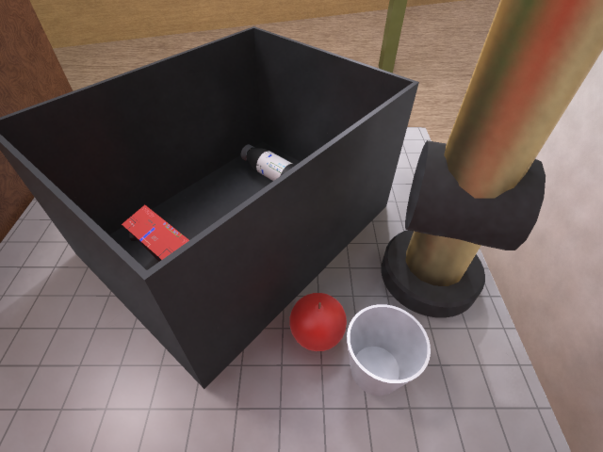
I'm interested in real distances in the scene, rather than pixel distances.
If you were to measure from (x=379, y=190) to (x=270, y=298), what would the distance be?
241mm

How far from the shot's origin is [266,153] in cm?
63.6

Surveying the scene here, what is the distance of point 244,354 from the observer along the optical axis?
433 mm

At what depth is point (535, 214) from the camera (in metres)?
0.34

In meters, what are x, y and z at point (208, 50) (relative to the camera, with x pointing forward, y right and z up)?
(0.533, -0.140, 0.264)

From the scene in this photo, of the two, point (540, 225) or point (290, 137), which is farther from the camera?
point (540, 225)

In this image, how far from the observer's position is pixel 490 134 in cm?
30.3

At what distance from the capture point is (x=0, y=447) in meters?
0.36

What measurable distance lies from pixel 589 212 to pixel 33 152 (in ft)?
2.96

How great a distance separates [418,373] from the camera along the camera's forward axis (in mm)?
344

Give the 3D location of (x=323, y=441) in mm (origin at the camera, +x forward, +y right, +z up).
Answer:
(371, 23, -225)

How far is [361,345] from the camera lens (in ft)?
1.40

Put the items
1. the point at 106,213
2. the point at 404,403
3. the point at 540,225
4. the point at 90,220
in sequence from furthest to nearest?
the point at 540,225
the point at 106,213
the point at 404,403
the point at 90,220

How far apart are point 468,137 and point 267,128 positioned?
0.46 metres

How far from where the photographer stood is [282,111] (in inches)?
25.42

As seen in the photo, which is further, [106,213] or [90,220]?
[106,213]

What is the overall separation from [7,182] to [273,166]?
0.43 metres

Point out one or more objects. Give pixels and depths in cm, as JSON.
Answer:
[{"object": "bottle", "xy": [266, 162], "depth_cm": 62.6}, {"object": "cup", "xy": [386, 348], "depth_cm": 43.3}]
